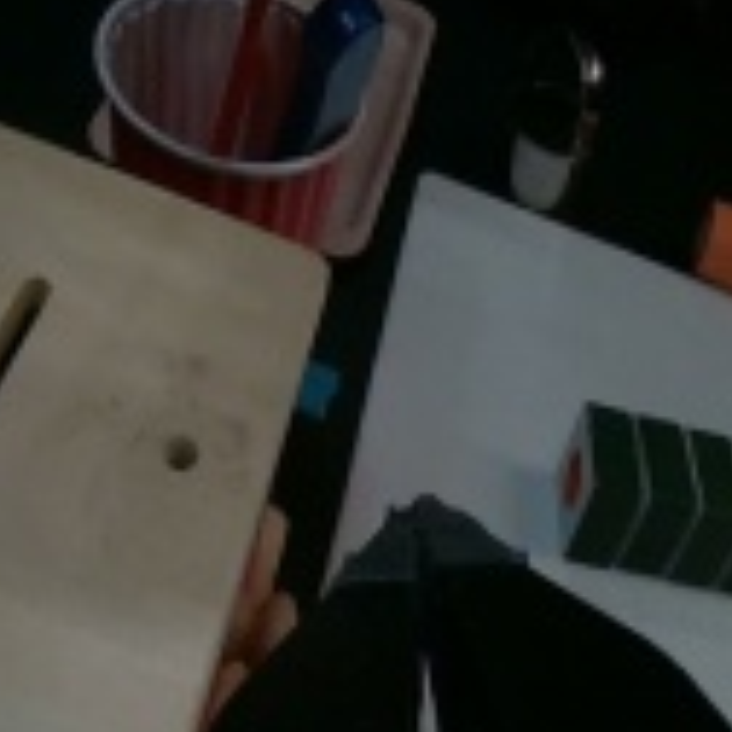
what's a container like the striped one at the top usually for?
holding things
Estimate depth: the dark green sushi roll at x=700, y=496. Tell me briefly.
Looks like 37.0cm.
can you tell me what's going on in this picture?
it's a dim view past a dark gripper at a dark surface with a pale wooden piece, a white board, a striped container and a few other small things.
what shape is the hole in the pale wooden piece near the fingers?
round
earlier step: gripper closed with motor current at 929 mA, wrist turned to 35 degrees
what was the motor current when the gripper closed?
the motor current was 929 mA.
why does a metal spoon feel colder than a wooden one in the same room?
metal conducts heat away from your hand faster than wood does.
